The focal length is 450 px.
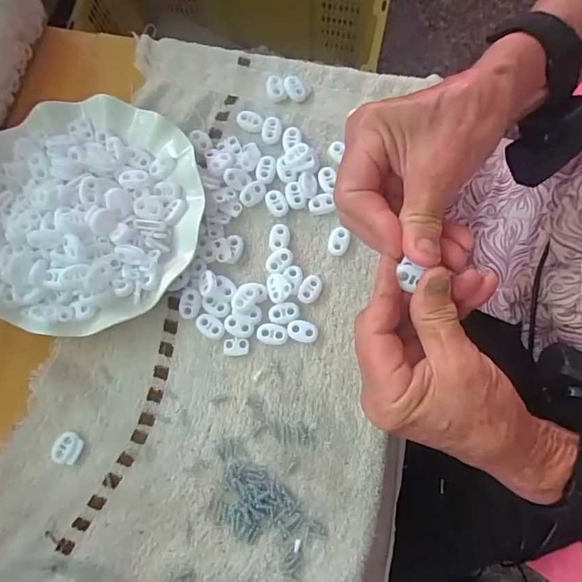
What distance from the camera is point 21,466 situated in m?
0.315

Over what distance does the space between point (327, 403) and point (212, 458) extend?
9.0cm

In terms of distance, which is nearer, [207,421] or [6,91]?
[207,421]

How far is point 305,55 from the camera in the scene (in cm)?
95.7

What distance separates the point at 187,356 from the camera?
0.331 m

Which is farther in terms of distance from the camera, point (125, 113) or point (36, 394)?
point (125, 113)

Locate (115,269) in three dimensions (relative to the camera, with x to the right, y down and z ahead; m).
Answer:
(-0.124, -0.015, 0.318)

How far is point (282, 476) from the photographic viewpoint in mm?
307

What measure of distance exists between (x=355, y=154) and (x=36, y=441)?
0.292 m

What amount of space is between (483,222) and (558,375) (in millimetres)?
177

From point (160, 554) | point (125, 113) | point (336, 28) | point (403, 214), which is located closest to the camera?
point (403, 214)

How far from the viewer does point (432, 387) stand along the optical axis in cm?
23.7

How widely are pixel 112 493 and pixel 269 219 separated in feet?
0.751

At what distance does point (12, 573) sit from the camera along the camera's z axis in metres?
0.295

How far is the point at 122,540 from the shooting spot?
0.987 feet

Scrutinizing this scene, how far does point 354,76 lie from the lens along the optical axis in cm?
38.2

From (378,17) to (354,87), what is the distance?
1.356ft

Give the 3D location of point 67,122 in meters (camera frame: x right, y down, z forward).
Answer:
(-0.176, -0.133, 0.360)

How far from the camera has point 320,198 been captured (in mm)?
350

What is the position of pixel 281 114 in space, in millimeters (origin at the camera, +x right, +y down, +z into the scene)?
(-8, -145, 375)

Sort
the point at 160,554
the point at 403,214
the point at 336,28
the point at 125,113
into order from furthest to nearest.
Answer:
1. the point at 336,28
2. the point at 125,113
3. the point at 160,554
4. the point at 403,214

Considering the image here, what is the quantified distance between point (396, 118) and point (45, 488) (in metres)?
0.333
